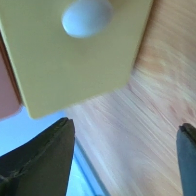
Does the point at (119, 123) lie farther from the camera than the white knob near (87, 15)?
Yep.

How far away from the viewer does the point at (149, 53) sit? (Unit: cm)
18.1 centimeters or so.

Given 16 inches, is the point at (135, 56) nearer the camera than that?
Yep.

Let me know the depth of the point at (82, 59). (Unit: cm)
It's 16.6 centimeters away.

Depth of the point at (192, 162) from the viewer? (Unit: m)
0.108 meters from the camera.

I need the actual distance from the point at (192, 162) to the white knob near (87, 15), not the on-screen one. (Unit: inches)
It's about 2.7 inches.

